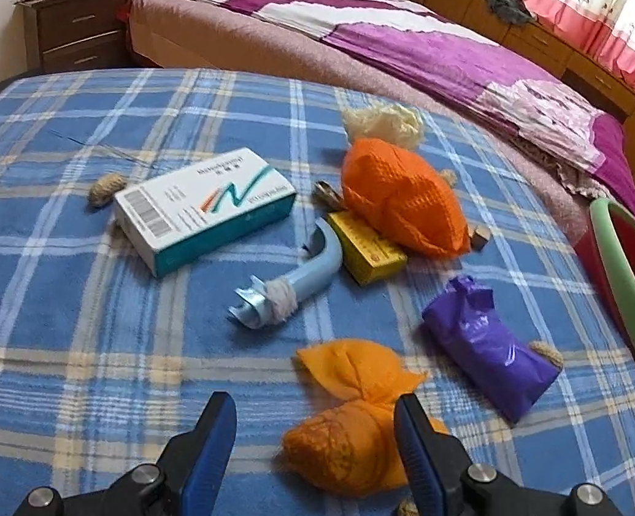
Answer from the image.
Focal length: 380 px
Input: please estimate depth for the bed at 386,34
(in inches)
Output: 34.4 in
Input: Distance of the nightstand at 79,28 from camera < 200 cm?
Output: yes
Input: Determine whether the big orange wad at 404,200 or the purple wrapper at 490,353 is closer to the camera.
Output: the purple wrapper
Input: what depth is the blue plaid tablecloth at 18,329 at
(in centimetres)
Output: 13.2 cm
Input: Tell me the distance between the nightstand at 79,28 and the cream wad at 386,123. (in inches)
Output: 62.0 in
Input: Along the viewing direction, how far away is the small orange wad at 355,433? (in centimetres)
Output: 11.6 cm
